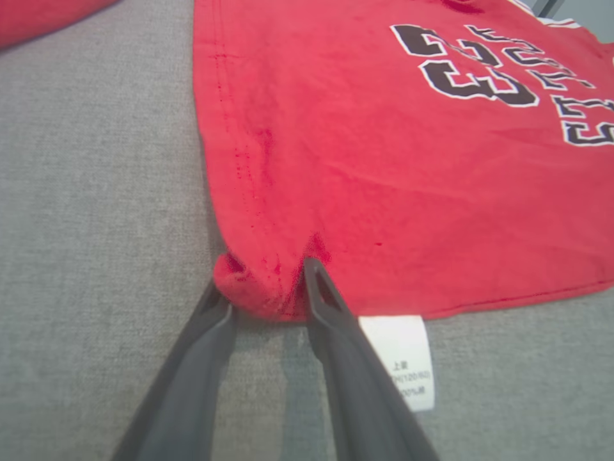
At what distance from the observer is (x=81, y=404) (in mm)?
86

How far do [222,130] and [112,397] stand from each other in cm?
10.6

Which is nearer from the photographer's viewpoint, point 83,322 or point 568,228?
point 83,322

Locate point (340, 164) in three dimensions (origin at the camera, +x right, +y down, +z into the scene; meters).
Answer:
(0.014, -0.029, 0.140)

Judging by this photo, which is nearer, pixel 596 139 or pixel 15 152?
pixel 15 152

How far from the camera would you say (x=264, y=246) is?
10.5 centimetres

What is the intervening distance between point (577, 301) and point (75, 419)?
193 mm

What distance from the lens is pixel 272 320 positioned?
0.105 m

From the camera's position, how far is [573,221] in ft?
0.509

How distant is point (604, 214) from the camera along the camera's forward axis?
6.36 inches

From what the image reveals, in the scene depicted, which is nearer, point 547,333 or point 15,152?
point 15,152

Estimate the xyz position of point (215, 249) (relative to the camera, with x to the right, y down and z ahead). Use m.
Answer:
(-0.033, 0.007, 0.114)

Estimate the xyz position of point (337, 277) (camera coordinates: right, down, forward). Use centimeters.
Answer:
(1.0, 1.7, 11.4)

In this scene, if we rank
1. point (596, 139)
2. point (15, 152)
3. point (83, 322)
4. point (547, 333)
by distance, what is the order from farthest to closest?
point (596, 139), point (547, 333), point (15, 152), point (83, 322)

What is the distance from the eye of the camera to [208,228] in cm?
11.7

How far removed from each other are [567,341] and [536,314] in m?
0.017

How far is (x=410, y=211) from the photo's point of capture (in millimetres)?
135

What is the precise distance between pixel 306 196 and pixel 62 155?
101 mm

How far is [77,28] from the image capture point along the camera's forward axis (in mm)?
166

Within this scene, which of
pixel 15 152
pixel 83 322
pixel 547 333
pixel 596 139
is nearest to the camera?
pixel 83 322

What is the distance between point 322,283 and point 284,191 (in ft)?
0.145

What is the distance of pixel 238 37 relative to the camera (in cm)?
17.5

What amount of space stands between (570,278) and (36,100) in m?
0.248
